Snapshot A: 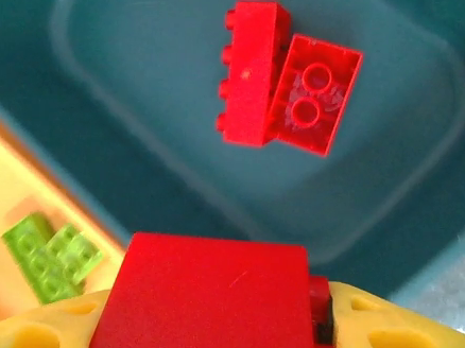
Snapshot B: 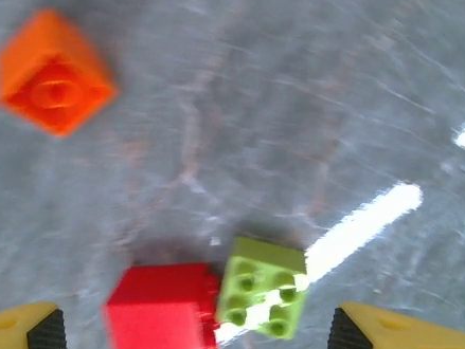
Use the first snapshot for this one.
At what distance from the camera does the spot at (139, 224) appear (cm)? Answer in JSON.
{"result_cm": 19.1}
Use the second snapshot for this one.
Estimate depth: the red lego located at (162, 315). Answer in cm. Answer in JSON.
{"result_cm": 16.1}
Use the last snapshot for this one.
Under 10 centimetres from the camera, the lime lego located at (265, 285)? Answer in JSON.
{"result": false}
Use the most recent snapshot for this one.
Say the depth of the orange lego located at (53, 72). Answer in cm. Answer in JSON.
{"result_cm": 14.4}
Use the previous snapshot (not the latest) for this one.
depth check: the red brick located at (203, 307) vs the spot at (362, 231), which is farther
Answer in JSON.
{"result": "spot at (362, 231)"}
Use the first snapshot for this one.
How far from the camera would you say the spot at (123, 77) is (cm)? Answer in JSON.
{"result_cm": 23.7}
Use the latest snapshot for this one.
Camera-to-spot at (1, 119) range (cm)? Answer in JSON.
{"result_cm": 17.7}
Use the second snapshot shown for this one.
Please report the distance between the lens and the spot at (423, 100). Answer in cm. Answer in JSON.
{"result_cm": 16.0}
